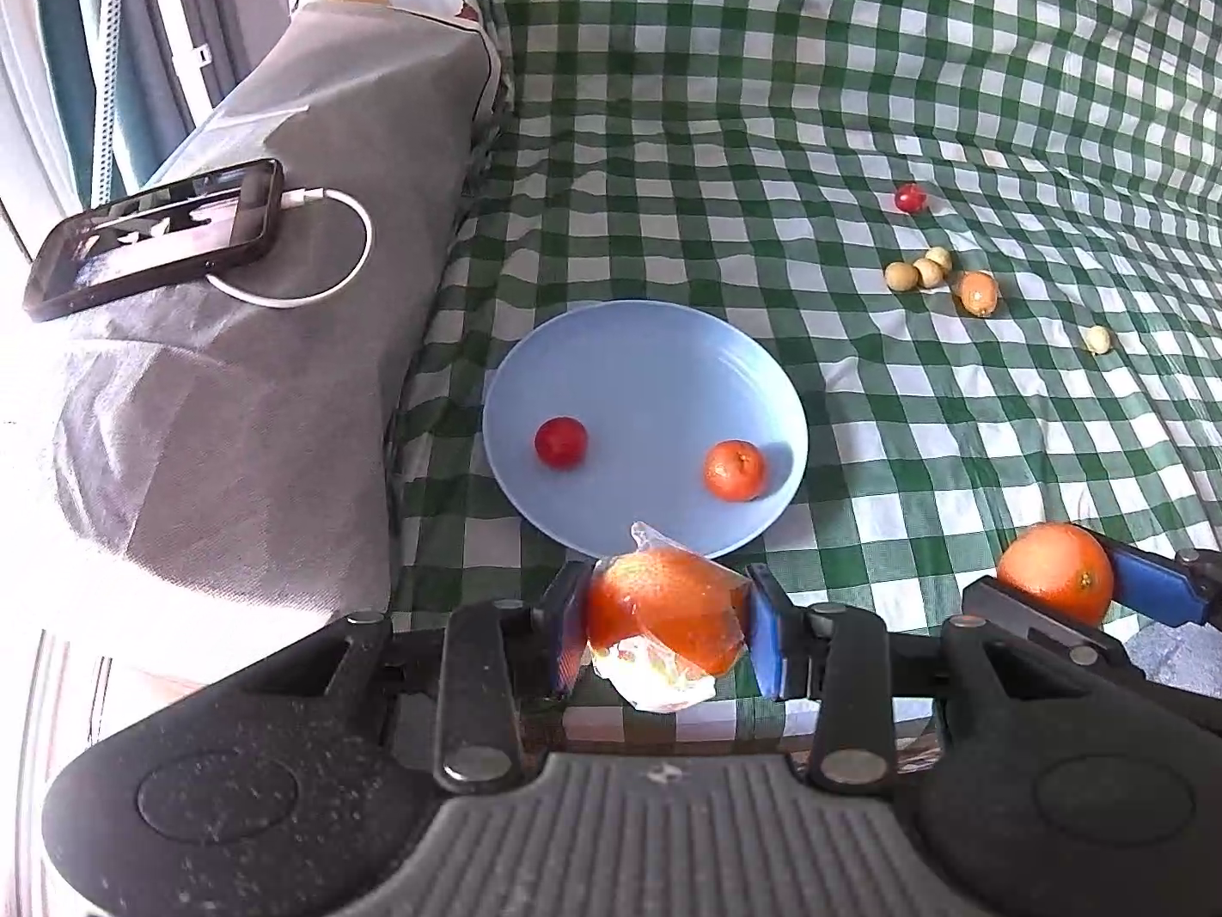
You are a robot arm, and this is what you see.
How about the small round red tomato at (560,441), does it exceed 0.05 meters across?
no
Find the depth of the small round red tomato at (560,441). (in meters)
I'd estimate 0.366 meters.
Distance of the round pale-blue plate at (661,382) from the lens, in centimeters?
It's 42.1 centimeters away.
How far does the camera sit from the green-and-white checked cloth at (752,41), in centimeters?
It's 61.1 centimeters away.
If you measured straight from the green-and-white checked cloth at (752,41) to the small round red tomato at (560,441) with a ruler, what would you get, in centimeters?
About 51.8 centimeters.
